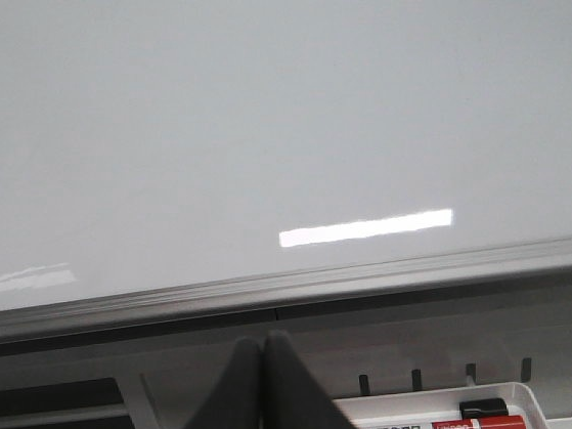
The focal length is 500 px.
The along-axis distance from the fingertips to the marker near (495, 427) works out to 192 mm.
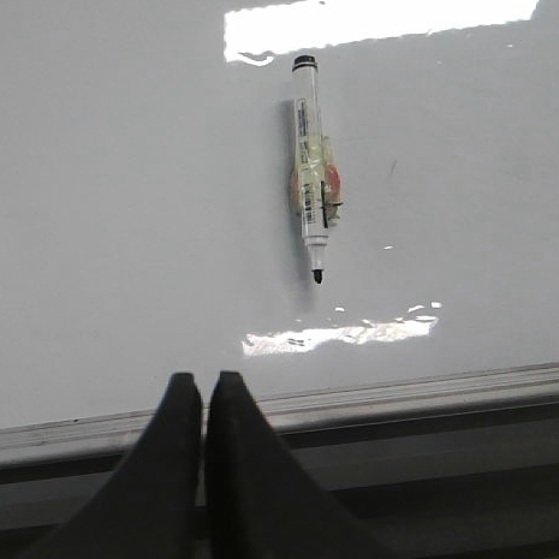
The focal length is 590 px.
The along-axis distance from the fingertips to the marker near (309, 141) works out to 246 mm.
